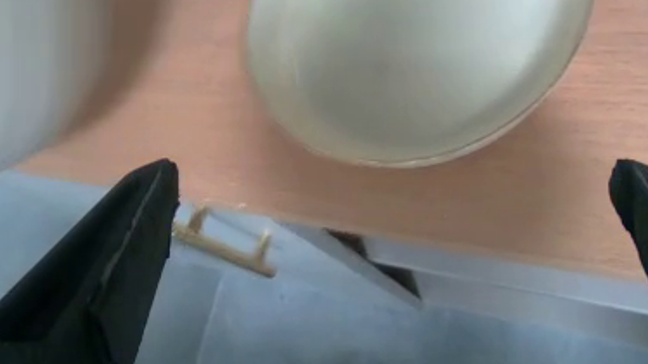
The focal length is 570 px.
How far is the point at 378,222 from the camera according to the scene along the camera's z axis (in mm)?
234

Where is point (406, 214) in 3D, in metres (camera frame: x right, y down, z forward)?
(0.034, 0.013, 0.232)

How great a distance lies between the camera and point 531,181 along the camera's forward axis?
22.1 cm

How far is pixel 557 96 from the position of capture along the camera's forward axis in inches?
9.10

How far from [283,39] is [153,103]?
2.95 inches

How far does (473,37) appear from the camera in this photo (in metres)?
0.25

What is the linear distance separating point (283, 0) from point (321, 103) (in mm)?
63

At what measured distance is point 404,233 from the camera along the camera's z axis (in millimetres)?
229

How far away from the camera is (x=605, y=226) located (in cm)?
20.5

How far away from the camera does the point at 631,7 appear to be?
237 millimetres

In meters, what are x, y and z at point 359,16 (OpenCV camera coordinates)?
(0.018, -0.081, 0.279)

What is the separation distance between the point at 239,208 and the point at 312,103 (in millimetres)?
59

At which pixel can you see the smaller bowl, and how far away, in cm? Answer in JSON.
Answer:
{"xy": [421, 18], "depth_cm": 26.6}

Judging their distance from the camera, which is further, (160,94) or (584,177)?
(160,94)

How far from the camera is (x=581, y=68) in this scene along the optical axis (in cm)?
23.3

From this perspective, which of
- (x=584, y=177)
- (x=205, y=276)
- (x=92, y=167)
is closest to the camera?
(x=584, y=177)

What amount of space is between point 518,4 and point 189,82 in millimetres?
164

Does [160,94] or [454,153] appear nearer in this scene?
[454,153]
